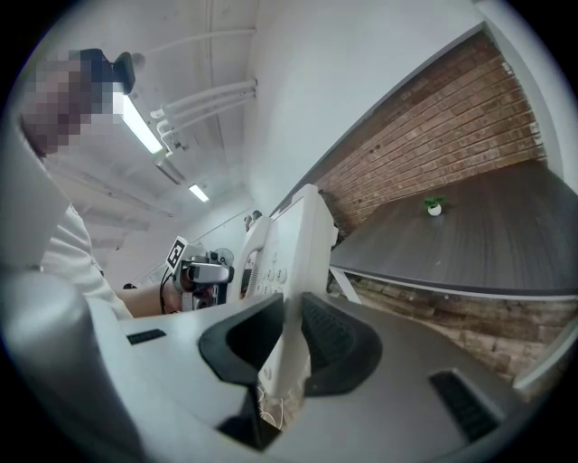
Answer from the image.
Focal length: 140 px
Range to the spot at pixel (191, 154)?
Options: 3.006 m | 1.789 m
1.789 m
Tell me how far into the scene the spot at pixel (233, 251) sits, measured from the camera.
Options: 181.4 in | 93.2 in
181.4 in
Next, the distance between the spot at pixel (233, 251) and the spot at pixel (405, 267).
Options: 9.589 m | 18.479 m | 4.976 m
4.976 m
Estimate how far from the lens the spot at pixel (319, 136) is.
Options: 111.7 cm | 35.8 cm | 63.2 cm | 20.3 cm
111.7 cm
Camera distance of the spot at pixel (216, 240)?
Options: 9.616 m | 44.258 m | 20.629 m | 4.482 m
4.482 m
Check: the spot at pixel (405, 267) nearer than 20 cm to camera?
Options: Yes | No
No
